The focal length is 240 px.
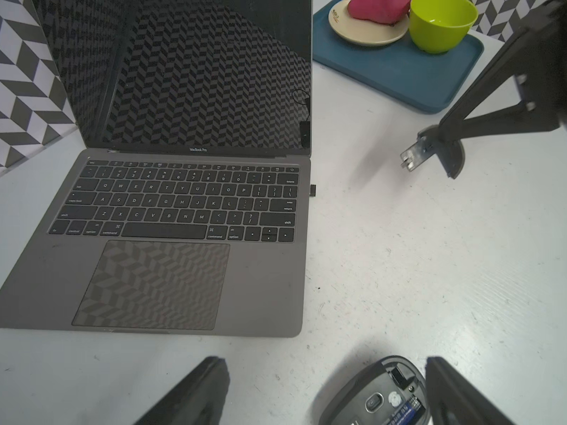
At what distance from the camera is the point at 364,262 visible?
25.3cm

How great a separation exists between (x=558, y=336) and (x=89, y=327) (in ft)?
1.490

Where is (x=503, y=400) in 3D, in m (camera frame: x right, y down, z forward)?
(0.195, 0.156, 0.194)

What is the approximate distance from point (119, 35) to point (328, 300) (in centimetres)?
38.8

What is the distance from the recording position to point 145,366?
22.5 cm

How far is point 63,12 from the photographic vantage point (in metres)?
0.268

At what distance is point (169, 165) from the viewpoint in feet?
1.032

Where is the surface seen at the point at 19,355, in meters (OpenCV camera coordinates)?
(-0.248, 0.126, 0.238)

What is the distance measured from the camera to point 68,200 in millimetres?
303

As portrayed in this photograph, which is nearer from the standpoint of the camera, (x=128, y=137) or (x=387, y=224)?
(x=387, y=224)

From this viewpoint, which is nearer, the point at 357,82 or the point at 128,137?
the point at 128,137

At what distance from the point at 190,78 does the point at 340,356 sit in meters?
0.350

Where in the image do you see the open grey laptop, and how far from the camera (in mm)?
(157, 287), 251 mm

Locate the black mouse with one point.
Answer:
(366, 401)

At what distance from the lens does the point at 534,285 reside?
0.233 m

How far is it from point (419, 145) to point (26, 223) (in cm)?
45.4

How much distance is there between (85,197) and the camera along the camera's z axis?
0.305m

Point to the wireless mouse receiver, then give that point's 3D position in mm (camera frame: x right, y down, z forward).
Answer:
[313,190], at (38, -24, 290)

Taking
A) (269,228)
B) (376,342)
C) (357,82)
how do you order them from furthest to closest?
1. (357,82)
2. (269,228)
3. (376,342)

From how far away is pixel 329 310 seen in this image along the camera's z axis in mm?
234
